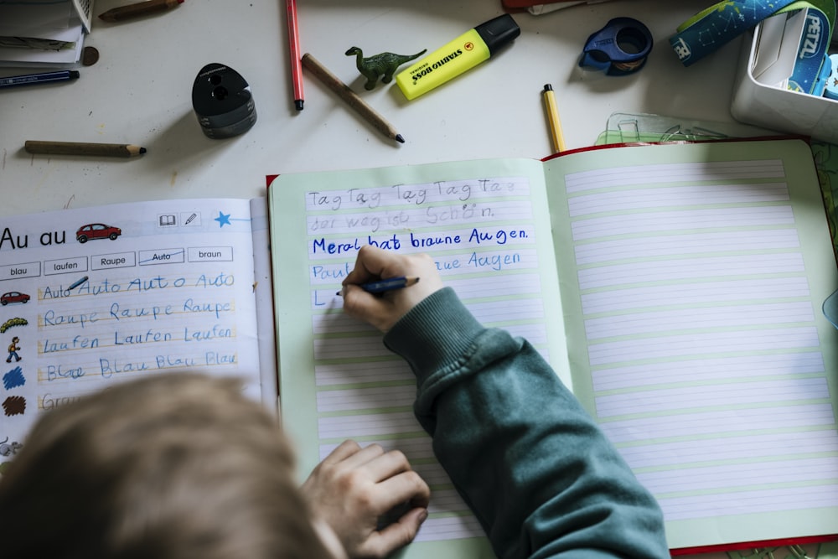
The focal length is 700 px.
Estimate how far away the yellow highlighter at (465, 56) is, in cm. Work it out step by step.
Opposite edges: (400, 90), (516, 23)
True span parallel to the image plane ≈ 15.5 cm
Apparent span = sqrt((516 - 400)^2 + (90 - 23)^2) = 134 px
Distance = focal length * true span / apparent span = 700 * 15.5 / 134 = 81.0 cm
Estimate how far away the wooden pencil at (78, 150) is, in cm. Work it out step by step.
Opposite edges: (24, 147), (146, 151)
True span parallel to the image plane ≈ 13.7 cm
Apparent span = sqrt((146 - 24)^2 + (151 - 147)^2) = 122 px
Distance = focal length * true span / apparent span = 700 * 13.7 / 122 = 78.6 cm
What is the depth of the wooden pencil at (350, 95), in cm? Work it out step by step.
Opposite edges: (301, 57), (404, 143)
True span parallel to the image plane ≈ 15.4 cm
Apparent span = sqrt((404 - 301)^2 + (143 - 57)^2) = 134 px
Distance = focal length * true span / apparent span = 700 * 15.4 / 134 = 80.4 cm
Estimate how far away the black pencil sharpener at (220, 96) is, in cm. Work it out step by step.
Opposite edges: (222, 63), (222, 139)
True span parallel to the image plane ≈ 8.1 cm
Apparent span = 139 - 63 = 76 px
Distance = focal length * true span / apparent span = 700 * 8.1 / 76 = 74.6 cm
